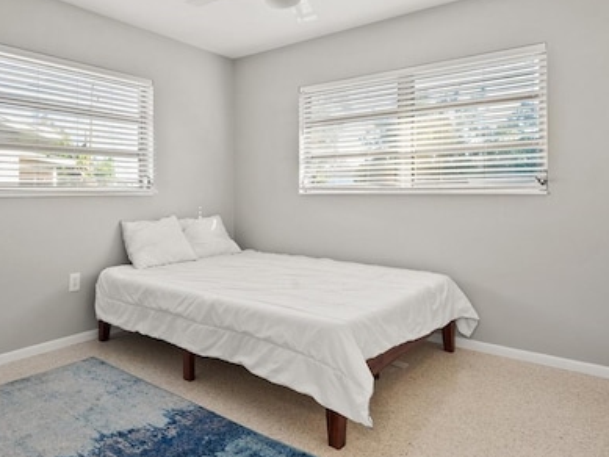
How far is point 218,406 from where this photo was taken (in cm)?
256

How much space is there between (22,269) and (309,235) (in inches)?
91.9

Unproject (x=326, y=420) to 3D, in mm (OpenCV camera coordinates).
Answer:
(91, 909, 2358)

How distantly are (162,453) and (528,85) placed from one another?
3.08 meters

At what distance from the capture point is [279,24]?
3755 millimetres

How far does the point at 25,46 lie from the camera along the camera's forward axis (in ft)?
9.77

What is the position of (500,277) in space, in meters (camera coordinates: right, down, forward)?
(1.32, 0.32, 3.42)

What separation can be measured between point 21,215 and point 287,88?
2.53 m

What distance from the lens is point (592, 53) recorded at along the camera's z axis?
3.00 meters

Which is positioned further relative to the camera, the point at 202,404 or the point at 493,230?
the point at 493,230

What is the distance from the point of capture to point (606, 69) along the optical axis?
297 cm

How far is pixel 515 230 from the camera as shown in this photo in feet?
10.9

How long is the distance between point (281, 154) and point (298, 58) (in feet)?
2.96

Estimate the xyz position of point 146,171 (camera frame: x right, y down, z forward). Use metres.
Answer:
(-1.37, -0.50, 3.90)

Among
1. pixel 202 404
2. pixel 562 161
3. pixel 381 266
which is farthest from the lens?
pixel 381 266

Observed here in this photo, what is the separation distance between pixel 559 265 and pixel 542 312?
0.33m

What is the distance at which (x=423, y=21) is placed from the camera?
3.57 m

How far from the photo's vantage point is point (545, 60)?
10.3 ft

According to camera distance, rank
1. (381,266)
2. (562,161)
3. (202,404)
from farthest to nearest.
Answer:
1. (381,266)
2. (562,161)
3. (202,404)

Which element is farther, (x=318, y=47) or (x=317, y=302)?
(x=318, y=47)

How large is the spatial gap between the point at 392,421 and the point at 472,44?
257 cm

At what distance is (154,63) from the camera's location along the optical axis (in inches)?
153

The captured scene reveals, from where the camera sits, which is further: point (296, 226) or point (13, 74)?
point (296, 226)
